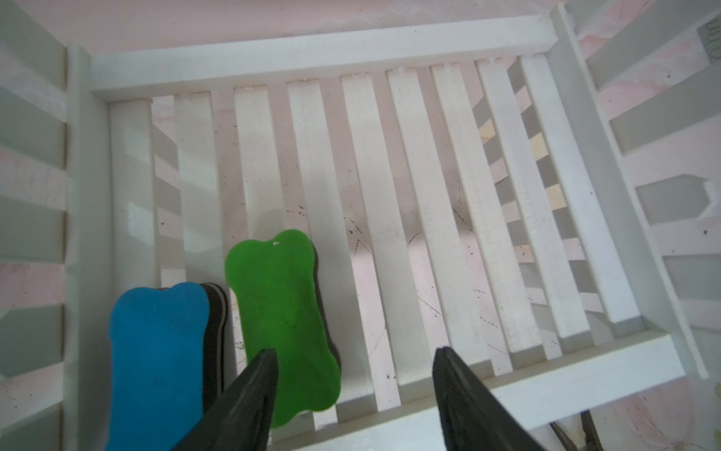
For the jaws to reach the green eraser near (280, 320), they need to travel 3 cm to the left, 1 cm up and 1 cm forward.
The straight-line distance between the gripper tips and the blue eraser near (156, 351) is 8 cm.
